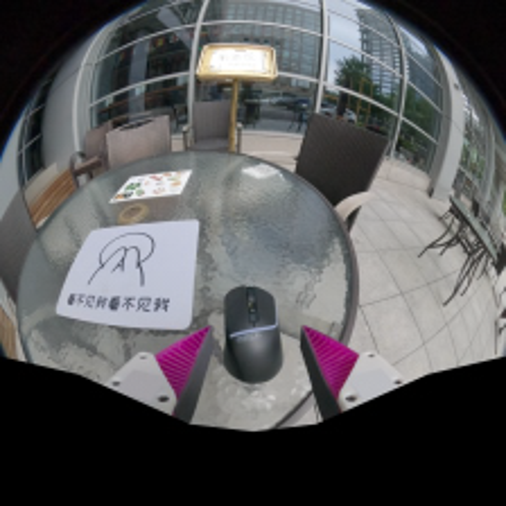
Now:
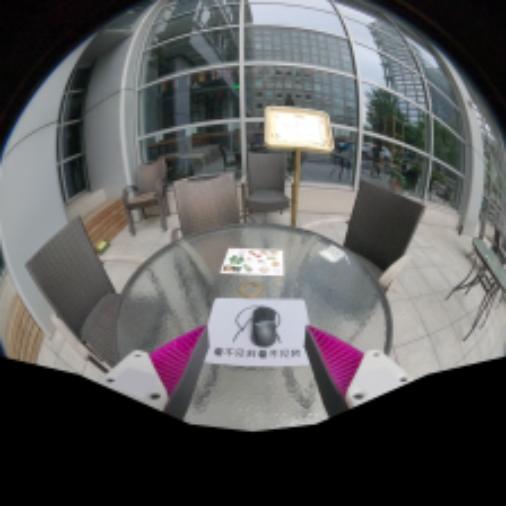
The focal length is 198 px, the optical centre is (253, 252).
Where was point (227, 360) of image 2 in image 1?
[75, 312]
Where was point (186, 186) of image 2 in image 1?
[118, 135]
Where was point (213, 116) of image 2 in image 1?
[163, 73]
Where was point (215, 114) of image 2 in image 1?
[165, 70]
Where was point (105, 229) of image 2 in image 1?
[55, 202]
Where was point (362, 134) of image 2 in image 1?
[322, 85]
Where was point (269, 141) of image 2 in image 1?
[201, 72]
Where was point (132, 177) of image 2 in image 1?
[80, 144]
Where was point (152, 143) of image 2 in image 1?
[102, 108]
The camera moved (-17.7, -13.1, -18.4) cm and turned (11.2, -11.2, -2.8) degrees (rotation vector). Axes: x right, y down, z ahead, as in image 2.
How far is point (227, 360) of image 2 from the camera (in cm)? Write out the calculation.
In image 1: (75, 312)
Lens distortion: too large to triangulate
Depth ≈ 41.0 cm
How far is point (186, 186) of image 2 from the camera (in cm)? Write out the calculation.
In image 1: (118, 135)
Lens distortion: too large to triangulate
Depth ≈ 142.5 cm
